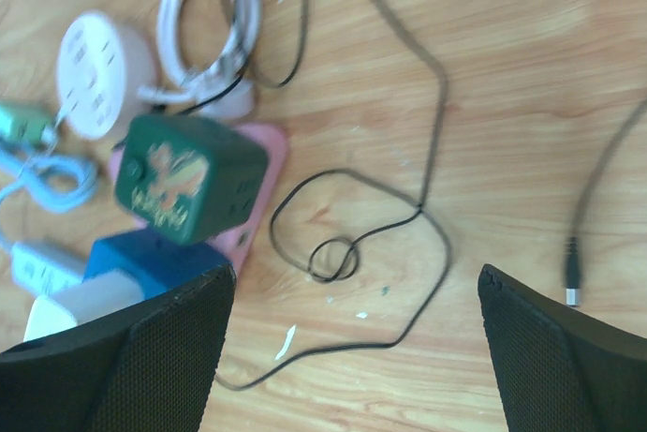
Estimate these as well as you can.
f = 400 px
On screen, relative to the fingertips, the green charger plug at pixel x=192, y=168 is higher.
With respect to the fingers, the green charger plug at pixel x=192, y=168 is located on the left.
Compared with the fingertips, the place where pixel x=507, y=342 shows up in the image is lower.
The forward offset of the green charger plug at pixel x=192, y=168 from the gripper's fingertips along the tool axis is 6.6cm.
